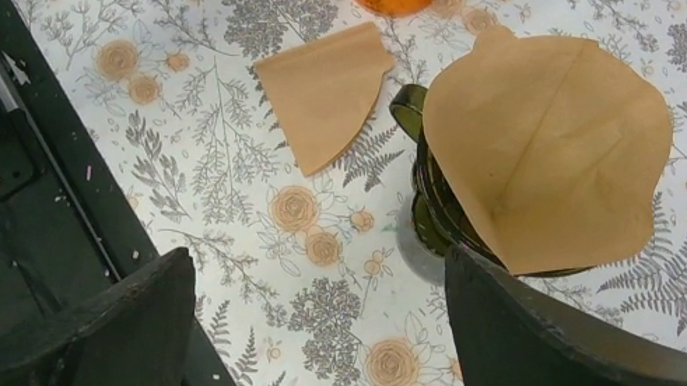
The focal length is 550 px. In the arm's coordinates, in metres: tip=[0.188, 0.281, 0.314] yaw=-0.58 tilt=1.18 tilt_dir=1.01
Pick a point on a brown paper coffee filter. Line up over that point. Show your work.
Brown paper coffee filter: at (549, 136)
Going straight down, the gripper lands at: (339, 330)
Error right in the image ≈ 0.109 m
Error up in the image ≈ 0.080 m
Image right, in the arm's axes = (cos(yaw), sin(yaw)) = (cos(-0.58), sin(-0.58)) = (0.836, -0.548)
Image up, in the arm's axes = (-sin(yaw), cos(yaw)) = (0.548, 0.836)
Move = error right × image right + error up × image up = 0.109 × (0.836, -0.548) + 0.080 × (0.548, 0.836) = (0.135, 0.007) m
Target = tip + move = (0.188, 0.281) + (0.135, 0.007) = (0.323, 0.288) m
Distance to move = √(0.135² + 0.007²) = 0.135 m
Lined up before moving (within 0.02 m)? 0.135 ≥ 0.02, so no
